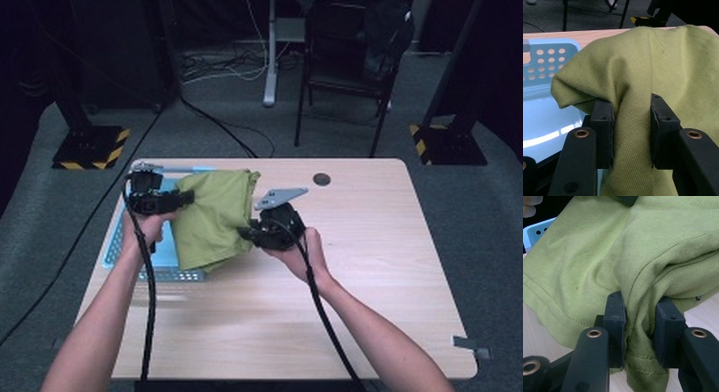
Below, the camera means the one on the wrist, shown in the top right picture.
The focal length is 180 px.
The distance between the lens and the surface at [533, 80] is 27.2 cm.
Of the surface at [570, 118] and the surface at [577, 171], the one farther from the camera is the surface at [570, 118].
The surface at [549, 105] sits 27.3 cm from the camera.
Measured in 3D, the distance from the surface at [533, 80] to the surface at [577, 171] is 25.8 cm.
